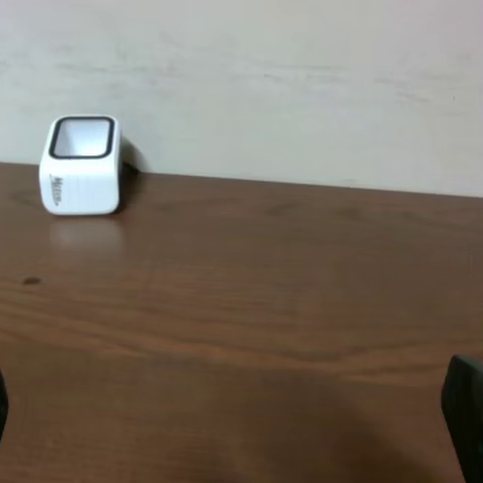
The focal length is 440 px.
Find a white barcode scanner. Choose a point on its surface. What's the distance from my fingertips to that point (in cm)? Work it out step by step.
Where the fingertips would meet: at (216, 399), depth ≈ 9.5 cm
White barcode scanner: at (79, 165), depth ≈ 47.7 cm
Forward = object depth − fingertip depth = 47.7 − 9.5 = 38.2 cm
Right of the fingertips ≈ -15.1 cm
Down from the fingertips ≈ -11.6 cm
Total distance = √(forward² + right² + down²) = √(38.2² + (-15.1)² + (-11.6)²) = 42.7 cm
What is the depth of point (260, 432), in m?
0.269
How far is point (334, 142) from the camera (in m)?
0.568
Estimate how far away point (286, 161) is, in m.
0.589
